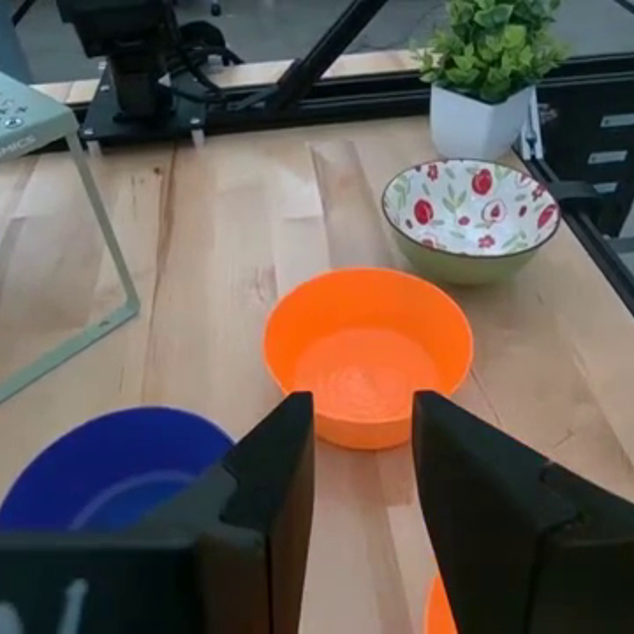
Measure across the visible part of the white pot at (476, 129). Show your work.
Actual size ≈ 8.0 cm
Opposite edges: (432, 123), (522, 123)
Apparent size = 522 - 432 = 90 px
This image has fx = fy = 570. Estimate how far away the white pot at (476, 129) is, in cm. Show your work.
Distance from the camera = focal length * actual size / apparent size = 570 * 8.0 / 90 = 50.7 cm
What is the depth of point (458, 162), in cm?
43.6
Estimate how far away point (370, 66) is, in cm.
67.7
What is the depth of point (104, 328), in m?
0.398
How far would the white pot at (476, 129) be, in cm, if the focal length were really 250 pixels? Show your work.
Distance from the camera = focal length * actual size / apparent size = 250 * 8.0 / 90 = 22.2 cm
